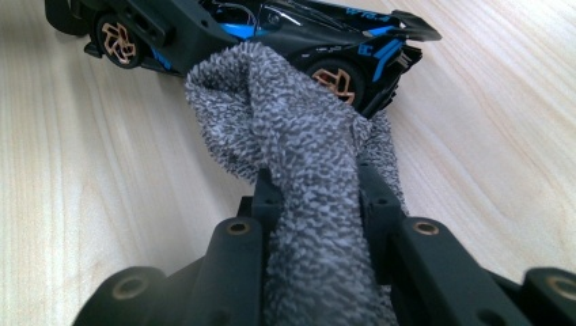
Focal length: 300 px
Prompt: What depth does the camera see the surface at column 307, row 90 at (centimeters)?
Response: The surface at column 307, row 90 has a depth from the camera of 9.3cm.

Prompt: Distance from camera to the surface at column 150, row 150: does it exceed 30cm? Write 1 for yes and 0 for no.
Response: 0

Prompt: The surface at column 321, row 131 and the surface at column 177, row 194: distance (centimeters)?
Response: The distance from the surface at column 321, row 131 to the surface at column 177, row 194 is 8.1cm.

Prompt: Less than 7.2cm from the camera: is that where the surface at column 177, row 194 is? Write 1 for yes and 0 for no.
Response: 0

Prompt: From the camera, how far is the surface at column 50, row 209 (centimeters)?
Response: The estimated depth of the surface at column 50, row 209 from the camera is 13.5cm.

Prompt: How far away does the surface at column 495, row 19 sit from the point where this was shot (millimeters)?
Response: The surface at column 495, row 19 sits 174mm from the camera.

